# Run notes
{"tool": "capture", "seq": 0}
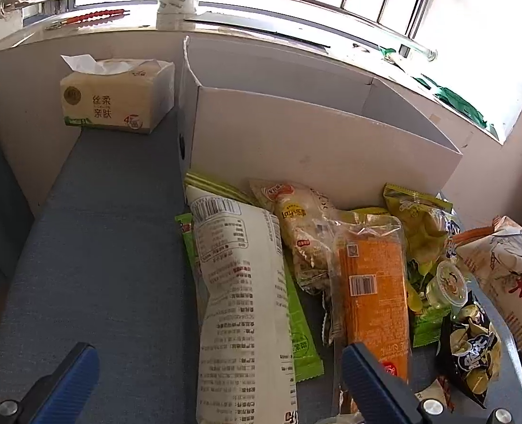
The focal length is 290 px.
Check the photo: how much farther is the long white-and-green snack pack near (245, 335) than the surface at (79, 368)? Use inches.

2.4

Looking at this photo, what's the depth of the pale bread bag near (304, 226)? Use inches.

8.9

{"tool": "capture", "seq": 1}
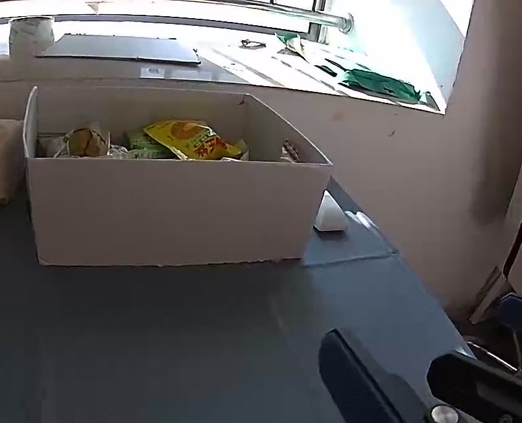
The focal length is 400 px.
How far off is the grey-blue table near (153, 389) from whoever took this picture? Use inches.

10.8

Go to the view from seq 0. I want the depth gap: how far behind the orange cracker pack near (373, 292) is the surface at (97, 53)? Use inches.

6.8

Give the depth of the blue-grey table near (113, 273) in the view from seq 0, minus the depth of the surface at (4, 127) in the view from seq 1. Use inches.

-7.9

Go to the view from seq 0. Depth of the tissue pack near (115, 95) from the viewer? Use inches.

12.0

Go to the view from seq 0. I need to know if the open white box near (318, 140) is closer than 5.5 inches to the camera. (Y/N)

N

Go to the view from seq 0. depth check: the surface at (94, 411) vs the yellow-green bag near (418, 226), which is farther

yellow-green bag near (418, 226)

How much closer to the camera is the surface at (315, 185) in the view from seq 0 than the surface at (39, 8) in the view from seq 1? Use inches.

19.9

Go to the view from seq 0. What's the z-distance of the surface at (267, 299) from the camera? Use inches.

6.0

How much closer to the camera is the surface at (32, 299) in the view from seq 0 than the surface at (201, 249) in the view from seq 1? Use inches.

9.0

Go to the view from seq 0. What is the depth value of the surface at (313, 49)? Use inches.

18.0

